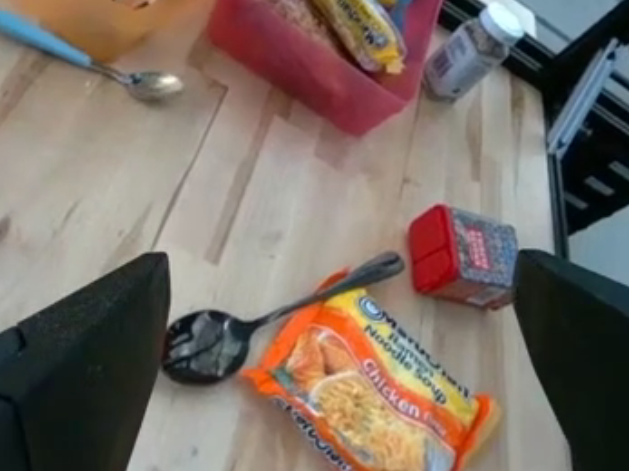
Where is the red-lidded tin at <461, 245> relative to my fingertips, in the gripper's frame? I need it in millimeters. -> 119 mm to the right, then 152 mm down, then 310 mm forward.
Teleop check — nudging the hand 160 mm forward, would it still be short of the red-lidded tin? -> Yep.
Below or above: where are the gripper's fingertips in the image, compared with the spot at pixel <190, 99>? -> Below.
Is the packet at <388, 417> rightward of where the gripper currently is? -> Yep.
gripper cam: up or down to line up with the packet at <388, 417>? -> Down.
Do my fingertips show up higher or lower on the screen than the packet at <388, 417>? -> Higher.
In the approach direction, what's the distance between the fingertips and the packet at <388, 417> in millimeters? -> Roughly 183 mm.
